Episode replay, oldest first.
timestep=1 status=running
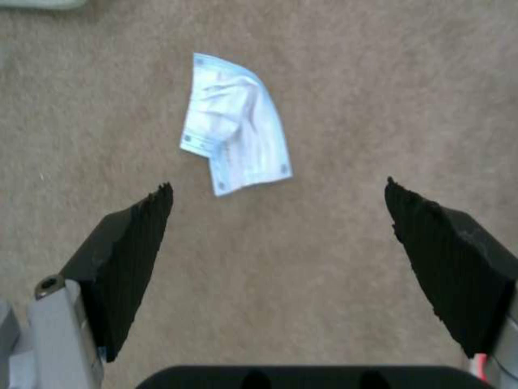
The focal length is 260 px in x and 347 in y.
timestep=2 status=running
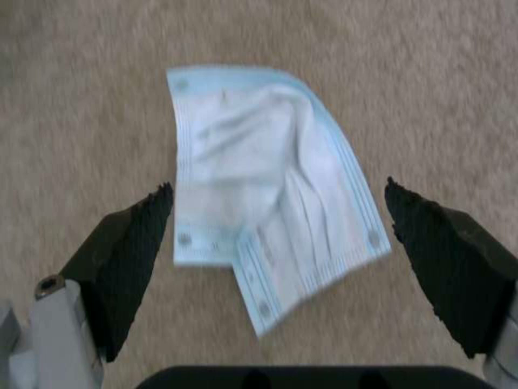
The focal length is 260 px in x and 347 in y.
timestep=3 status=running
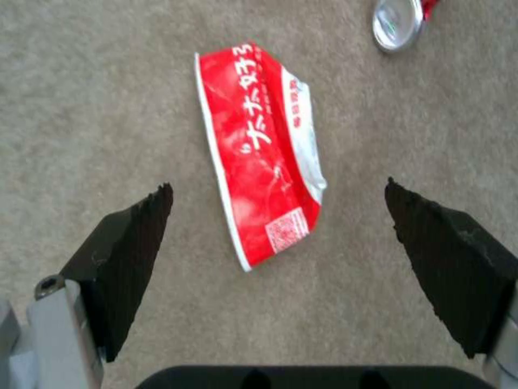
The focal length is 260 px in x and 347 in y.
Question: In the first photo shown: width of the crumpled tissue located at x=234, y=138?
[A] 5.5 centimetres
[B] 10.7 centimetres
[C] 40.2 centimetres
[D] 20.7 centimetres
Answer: [B]

